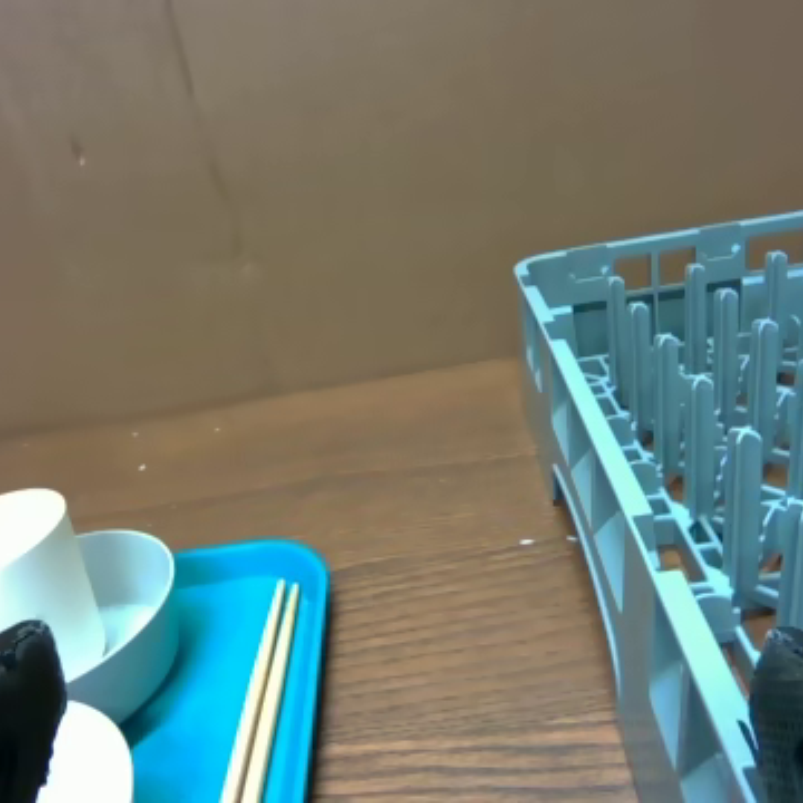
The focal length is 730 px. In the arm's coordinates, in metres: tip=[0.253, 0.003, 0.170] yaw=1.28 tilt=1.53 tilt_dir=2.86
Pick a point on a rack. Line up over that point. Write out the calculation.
Rack: pixel (746, 480)
Spot straight below the gripper: below the picture
Error right in the picture: about 0.118 m
Error up in the picture: about 0.175 m
Picture right, in the arm's axes = (cos(yaw), sin(yaw)) = (cos(1.28), sin(1.28)) = (0.287, 0.958)
Picture up, in the arm's axes = (-sin(yaw), cos(yaw)) = (-0.958, 0.287)
Move = error right * picture right + error up * picture up = 0.118 * (0.287, 0.958) + 0.175 * (-0.958, 0.287) = (-0.134, 0.163) m
New position = tip + move = (0.253, 0.003) + (-0.134, 0.163) = (0.119, 0.166) m
Distance to move = sqrt((-0.134)^2 + 0.163^2) = 0.211 m
Lined up already (within 0.02 m)? 0.211 >= 0.02, so no
